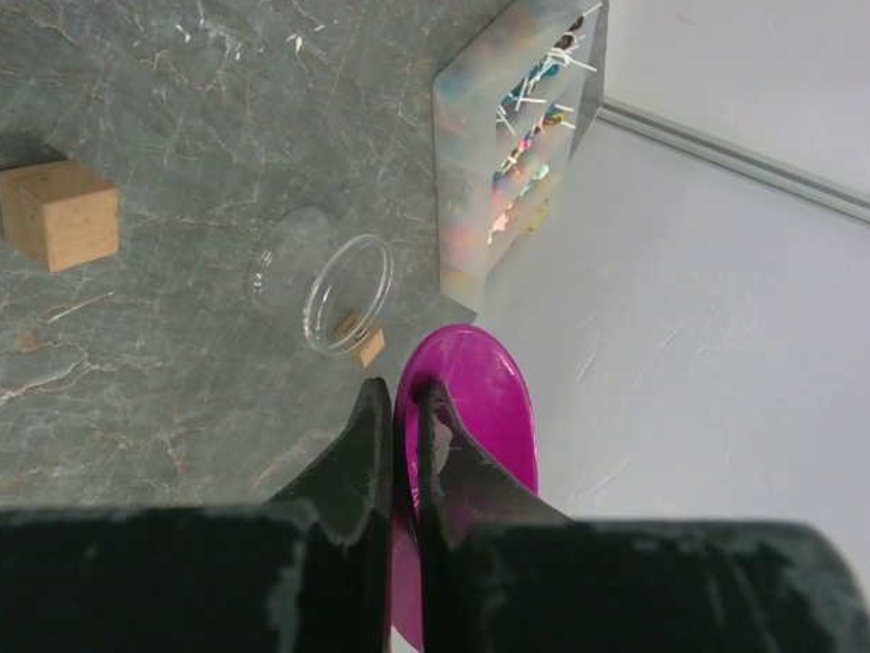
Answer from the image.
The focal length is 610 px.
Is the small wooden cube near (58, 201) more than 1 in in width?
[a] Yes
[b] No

a

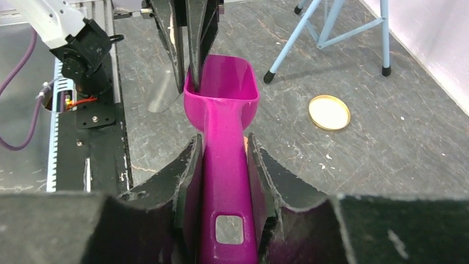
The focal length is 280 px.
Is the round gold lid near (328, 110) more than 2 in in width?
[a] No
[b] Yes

b

